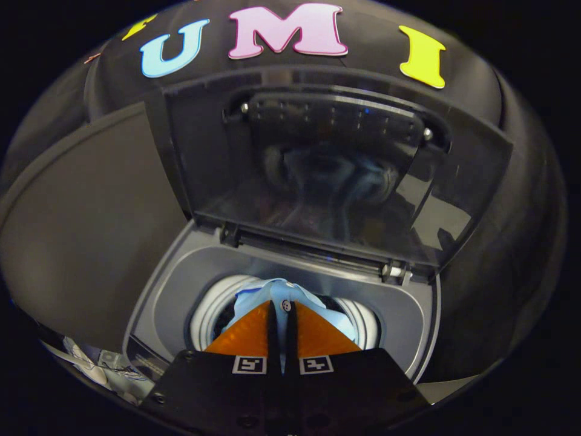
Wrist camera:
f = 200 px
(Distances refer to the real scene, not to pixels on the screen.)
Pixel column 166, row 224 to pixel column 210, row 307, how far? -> about 180 millimeters
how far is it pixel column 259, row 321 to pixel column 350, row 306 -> about 212 millimeters
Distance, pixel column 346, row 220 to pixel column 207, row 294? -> about 245 millimeters
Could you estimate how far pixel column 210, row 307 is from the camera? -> about 249 millimeters
